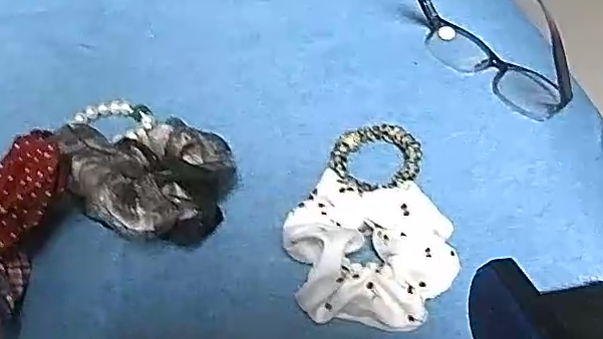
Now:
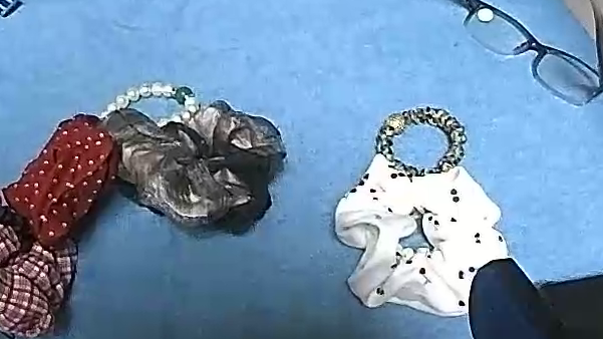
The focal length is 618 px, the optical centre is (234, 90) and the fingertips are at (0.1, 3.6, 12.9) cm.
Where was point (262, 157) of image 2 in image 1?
[210, 172]
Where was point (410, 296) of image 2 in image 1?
[358, 311]
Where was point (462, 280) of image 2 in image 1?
[412, 295]
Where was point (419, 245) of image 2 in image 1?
[368, 259]
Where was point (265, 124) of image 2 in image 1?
[216, 140]
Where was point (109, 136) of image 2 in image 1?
[59, 150]
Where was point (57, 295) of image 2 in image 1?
[7, 305]
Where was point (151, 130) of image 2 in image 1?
[101, 145]
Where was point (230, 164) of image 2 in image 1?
[178, 179]
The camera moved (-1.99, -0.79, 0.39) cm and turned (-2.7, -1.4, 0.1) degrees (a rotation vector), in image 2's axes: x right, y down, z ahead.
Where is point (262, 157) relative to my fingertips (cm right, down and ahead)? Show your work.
Same point in image 1: (210, 172)
Lens distortion: small
With the camera's turn undone = (210, 172) rotated by (2.7, 1.4, -0.1) degrees = (225, 143)
Parallax in x = 225 - 262 = -37 px
Pixels from centre = 225 - 234 = -9 px
Depth = (focal length * move right - pixels from centre * move ahead) / parallax = (618 * (-1.99) - (-9) * 0.39) / (-37) = (-1229.82 - (-3.51)) / (-37) = -1226.31 / (-37) = 33.1 cm
Right of the camera = (x - centre x) * depth / focal length = (262 - 234) * 33.1 / 618 = 1.5 cm
Down from the camera = (y - centre y) * depth / focal length = (157 - 90) * 33.1 / 618 = 3.6 cm
Offset = (right, down, depth) - fingertips = (1.5, 3.6, 33.1) - (0.1, 3.6, 12.9) = (1.4, 0.0, 20.2) cm
Between the fingers? no
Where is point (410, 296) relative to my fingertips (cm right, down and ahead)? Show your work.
Same point in image 1: (358, 311)
Lens distortion: too large to triangulate
Estimated depth ~ 28.0 cm
Right of the camera ~ 8.6 cm
Down from the camera ~ 10.0 cm
Offset = (right, down, depth) - fingertips = (8.6, 10.0, 28.0) - (0.1, 3.6, 12.9) = (8.5, 6.4, 15.1) cm
Between the fingers? no
